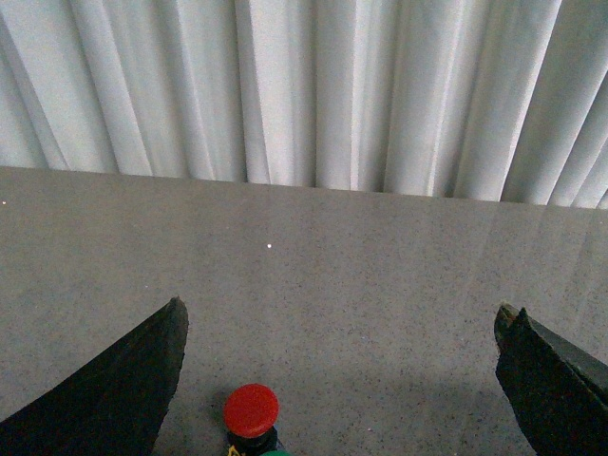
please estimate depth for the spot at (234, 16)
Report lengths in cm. That's 58.0 centimeters.
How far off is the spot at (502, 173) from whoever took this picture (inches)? I'd say 25.4 inches.
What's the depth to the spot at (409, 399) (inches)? Approximately 13.4 inches.
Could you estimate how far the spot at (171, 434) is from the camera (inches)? Approximately 12.2 inches.
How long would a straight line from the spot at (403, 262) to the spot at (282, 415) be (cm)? Around 27.9 centimeters.
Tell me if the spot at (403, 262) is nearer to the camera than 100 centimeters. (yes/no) Yes
